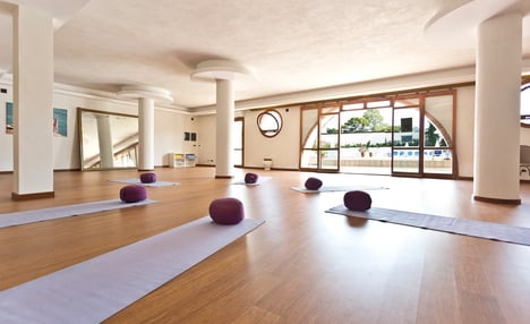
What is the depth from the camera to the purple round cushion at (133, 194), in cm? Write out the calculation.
Edge pixels: (119, 193), (147, 193)
Actual span parallel to the image plane ≈ 36.0 cm
Apparent span = 147 - 119 = 28 px
Focal length ≈ 260 px
Distance from the camera = focal length * actual span / apparent span = 260 * 36.0 / 28 = 334.3 cm
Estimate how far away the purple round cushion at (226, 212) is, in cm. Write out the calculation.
Edge pixels: (208, 211), (244, 211)
Actual span parallel to the image plane ≈ 32.4 cm
Apparent span = 244 - 208 = 36 px
Distance from the camera = focal length * actual span / apparent span = 260 * 32.4 / 36 = 234.0 cm
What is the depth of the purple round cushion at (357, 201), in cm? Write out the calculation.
Edge pixels: (343, 200), (372, 200)
Actual span parallel to the image plane ≈ 33.7 cm
Apparent span = 372 - 343 = 29 px
Distance from the camera = focal length * actual span / apparent span = 260 * 33.7 / 29 = 302.1 cm
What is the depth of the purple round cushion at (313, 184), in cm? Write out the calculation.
Edge pixels: (304, 184), (322, 184)
Actual span parallel to the image plane ≈ 33.4 cm
Apparent span = 322 - 304 = 18 px
Distance from the camera = focal length * actual span / apparent span = 260 * 33.4 / 18 = 482.4 cm
